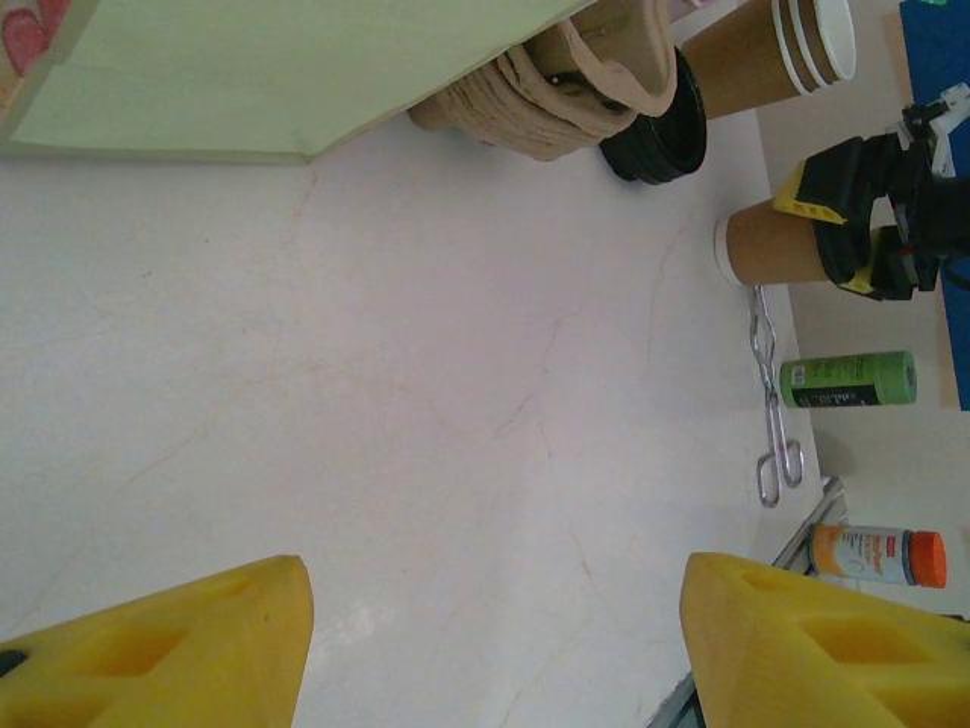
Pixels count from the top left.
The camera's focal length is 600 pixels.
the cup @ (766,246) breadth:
8.3 cm.
